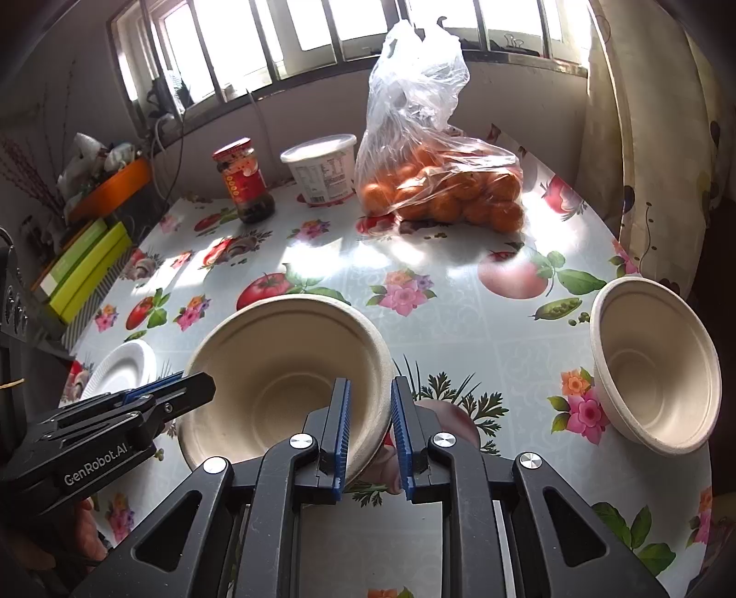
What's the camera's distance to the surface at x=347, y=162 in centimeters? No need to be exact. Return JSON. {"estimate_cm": 37}
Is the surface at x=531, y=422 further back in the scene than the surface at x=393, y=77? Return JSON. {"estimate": false}
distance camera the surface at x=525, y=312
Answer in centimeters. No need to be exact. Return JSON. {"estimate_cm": 20}
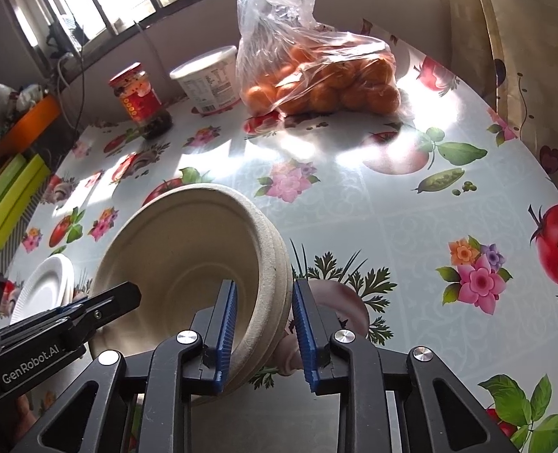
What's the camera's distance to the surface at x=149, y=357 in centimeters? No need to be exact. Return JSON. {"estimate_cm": 7}
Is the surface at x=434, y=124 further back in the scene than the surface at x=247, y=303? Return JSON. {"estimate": true}
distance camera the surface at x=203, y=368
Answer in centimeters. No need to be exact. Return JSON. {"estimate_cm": 7}
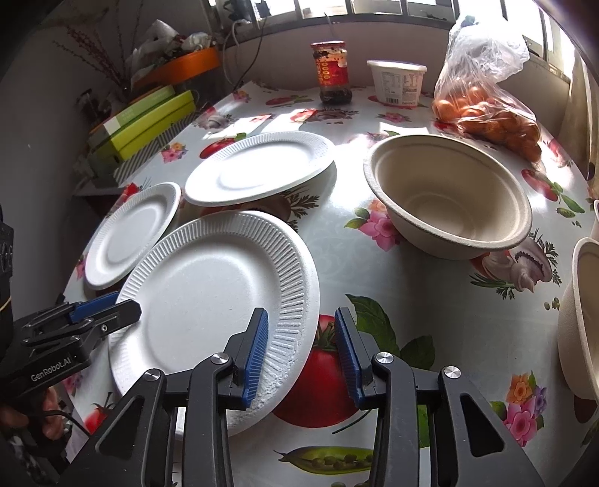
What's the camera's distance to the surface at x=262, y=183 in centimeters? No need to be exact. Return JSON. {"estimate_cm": 22}
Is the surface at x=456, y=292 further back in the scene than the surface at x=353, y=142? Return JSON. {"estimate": false}
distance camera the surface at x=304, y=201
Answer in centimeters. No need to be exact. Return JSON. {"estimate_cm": 20}
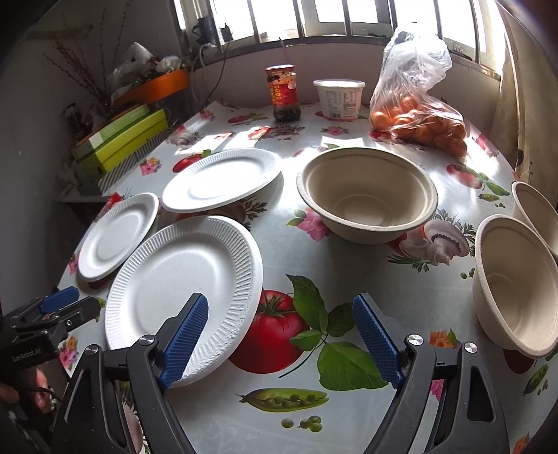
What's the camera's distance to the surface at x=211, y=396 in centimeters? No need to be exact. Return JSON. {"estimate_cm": 12}
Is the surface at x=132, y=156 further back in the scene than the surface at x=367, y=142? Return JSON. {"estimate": true}
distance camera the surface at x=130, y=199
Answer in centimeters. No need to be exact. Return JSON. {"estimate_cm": 31}
